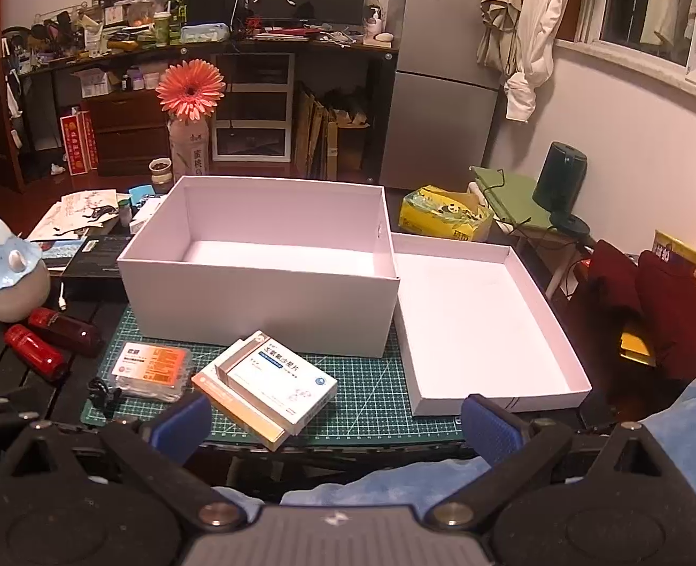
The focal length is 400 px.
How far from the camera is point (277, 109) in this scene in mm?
1987

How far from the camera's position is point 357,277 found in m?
0.373

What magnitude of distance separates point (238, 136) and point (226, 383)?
1.988 metres

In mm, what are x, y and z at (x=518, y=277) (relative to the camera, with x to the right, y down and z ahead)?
(263, -10, 576)

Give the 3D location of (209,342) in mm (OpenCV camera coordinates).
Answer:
(-156, 66, 425)

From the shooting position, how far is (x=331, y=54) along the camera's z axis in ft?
6.343

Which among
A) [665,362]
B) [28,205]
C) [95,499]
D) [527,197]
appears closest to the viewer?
[95,499]

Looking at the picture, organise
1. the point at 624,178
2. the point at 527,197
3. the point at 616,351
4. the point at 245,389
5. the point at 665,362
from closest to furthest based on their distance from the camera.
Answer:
the point at 245,389 → the point at 665,362 → the point at 616,351 → the point at 624,178 → the point at 527,197

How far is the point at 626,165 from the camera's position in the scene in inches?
37.72

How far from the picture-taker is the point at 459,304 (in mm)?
530

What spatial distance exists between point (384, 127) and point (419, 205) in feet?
4.188

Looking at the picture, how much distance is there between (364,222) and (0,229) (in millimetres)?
510

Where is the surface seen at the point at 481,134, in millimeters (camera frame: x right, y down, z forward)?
(644, -724, 1756)

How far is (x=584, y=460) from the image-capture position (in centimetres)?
7.3

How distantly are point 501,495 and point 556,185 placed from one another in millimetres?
1369

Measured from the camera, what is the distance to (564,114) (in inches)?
49.17

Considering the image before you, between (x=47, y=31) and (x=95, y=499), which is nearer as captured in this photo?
(x=95, y=499)

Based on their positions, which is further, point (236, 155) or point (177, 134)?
point (236, 155)

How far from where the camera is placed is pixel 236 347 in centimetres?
40.5

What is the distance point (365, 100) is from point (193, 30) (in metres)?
0.996

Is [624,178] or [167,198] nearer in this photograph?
[167,198]

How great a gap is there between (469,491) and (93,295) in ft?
1.751

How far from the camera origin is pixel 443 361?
0.446m
